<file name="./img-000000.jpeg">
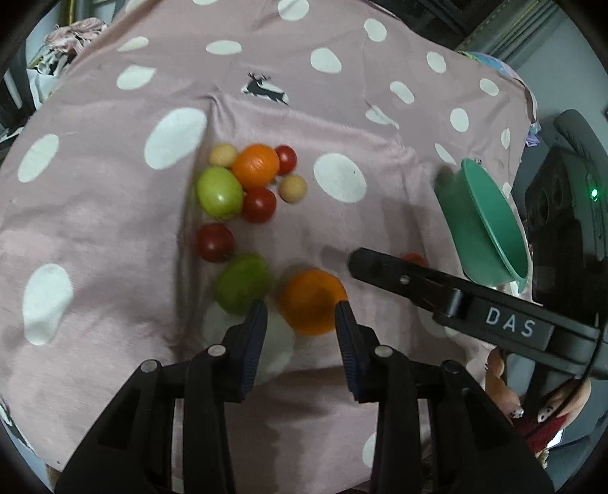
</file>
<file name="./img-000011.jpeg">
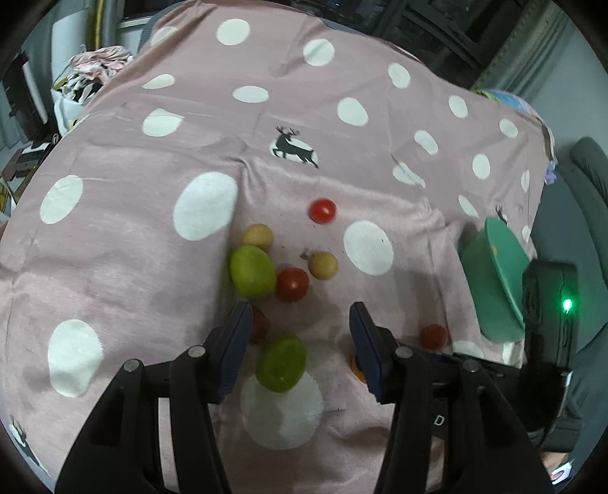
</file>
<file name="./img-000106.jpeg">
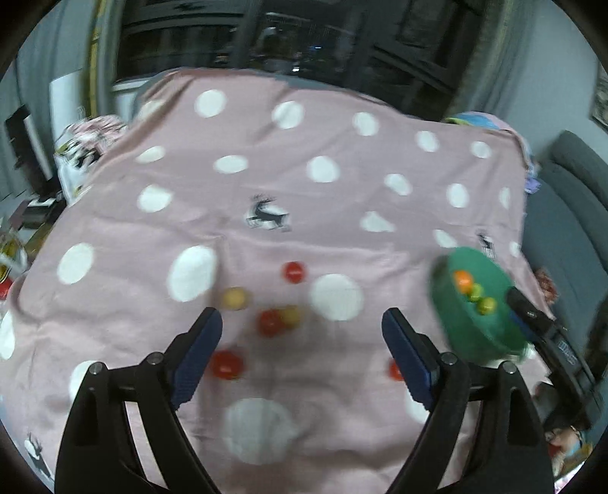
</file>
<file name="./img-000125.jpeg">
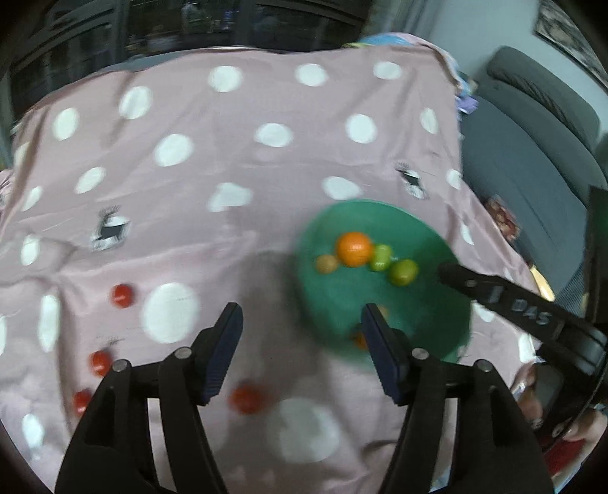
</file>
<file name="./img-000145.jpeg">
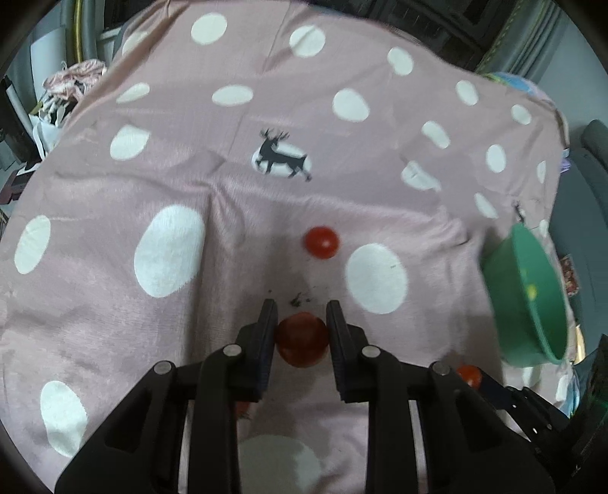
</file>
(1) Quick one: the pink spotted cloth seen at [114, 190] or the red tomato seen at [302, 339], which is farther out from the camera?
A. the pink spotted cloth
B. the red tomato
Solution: A
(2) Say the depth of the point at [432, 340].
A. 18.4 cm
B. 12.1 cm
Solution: A
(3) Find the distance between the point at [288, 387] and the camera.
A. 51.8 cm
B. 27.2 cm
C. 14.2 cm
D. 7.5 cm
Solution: C
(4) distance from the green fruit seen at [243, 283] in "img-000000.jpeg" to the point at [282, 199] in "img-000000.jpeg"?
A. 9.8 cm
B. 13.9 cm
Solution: A
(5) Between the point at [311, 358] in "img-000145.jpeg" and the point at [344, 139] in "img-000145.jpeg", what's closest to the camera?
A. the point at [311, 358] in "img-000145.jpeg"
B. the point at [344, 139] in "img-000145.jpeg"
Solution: A
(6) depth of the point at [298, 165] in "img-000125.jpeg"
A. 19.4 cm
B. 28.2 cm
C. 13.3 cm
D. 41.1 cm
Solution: D
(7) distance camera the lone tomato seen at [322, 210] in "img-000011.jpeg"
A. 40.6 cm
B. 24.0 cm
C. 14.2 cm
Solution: B
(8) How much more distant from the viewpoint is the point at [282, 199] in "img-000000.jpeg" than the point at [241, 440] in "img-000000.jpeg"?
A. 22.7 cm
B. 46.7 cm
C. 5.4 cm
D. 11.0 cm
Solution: D
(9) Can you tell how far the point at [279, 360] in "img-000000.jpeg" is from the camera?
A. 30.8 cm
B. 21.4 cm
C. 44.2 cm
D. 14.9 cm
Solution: D
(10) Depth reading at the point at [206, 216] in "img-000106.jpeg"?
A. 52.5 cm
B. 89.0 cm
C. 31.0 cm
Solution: C
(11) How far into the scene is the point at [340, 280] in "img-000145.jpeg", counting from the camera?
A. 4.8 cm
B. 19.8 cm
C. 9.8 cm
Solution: B
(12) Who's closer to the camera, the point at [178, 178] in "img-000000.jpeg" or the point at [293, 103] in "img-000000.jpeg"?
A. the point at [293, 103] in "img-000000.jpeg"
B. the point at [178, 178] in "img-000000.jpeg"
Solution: B
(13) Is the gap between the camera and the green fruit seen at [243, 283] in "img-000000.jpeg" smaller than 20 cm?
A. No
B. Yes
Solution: B
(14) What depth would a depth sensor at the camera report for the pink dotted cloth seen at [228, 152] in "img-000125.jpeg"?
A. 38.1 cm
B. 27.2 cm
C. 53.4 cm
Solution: A
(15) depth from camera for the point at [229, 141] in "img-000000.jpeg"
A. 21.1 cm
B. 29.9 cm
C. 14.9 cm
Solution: A
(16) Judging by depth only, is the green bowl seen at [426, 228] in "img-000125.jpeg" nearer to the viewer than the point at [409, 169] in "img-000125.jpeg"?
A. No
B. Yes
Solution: B
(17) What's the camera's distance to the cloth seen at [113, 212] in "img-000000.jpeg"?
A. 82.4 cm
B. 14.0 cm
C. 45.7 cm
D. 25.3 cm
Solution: B
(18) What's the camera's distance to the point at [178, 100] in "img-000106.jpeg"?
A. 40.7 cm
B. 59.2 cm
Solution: A
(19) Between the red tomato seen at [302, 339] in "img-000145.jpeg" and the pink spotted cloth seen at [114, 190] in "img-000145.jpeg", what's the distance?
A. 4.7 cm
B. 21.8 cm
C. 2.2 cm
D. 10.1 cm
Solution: B
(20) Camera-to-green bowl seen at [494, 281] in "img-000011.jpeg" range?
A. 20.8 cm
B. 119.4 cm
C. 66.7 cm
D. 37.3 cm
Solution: A
